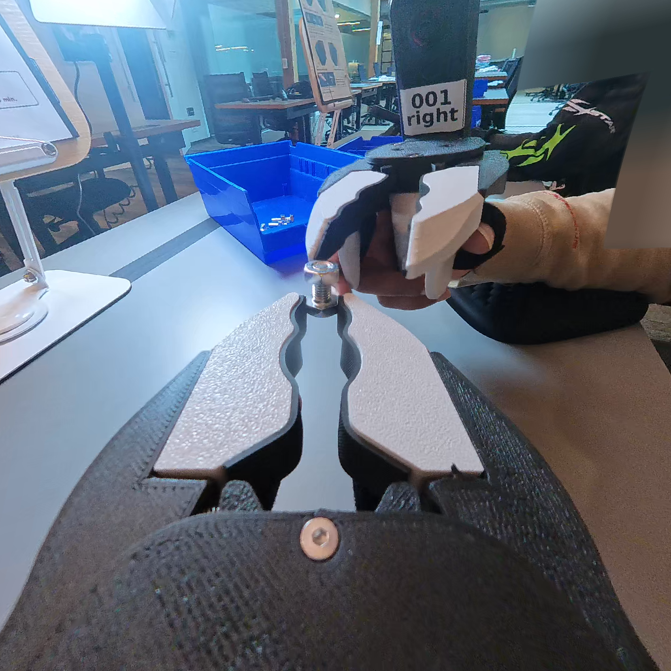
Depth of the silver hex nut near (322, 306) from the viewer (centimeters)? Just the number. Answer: 13.0
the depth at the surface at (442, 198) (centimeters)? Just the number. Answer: 14.0
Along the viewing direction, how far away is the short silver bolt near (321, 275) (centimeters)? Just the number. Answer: 12.2
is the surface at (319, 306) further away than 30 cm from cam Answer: no
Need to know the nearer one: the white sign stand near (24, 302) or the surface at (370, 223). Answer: surface at (370, 223)
